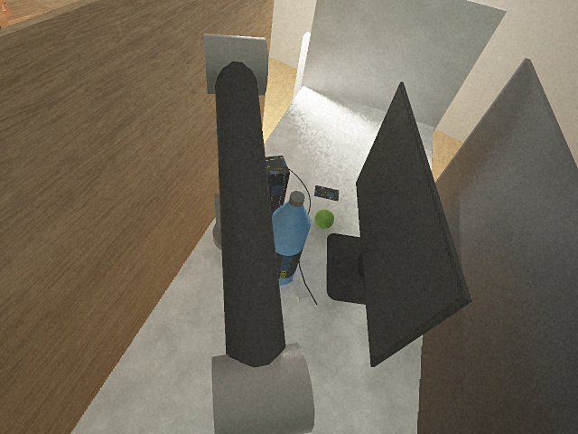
Quick check: how far is the block at (299, 290) from the monitor at (397, 241)?
A. 0.677 m
B. 0.454 m
C. 0.305 m
C.
What distance is there between the card at (326, 193) and the bottle at (290, 235)?
A. 0.460 m
B. 2.043 m
C. 0.969 m
A.
delta depth the card at (326, 193) vs the surface at (321, 287)?
A. 0.359 m
B. 0.230 m
B.
What's the depth to the bottle at (290, 235)?
A. 0.334 m
B. 1.263 m
C. 0.650 m
C.
From the camera's point of view, which is nearer: the monitor at (397, 241) or the block at (299, 290)?
A. the monitor
B. the block
A.
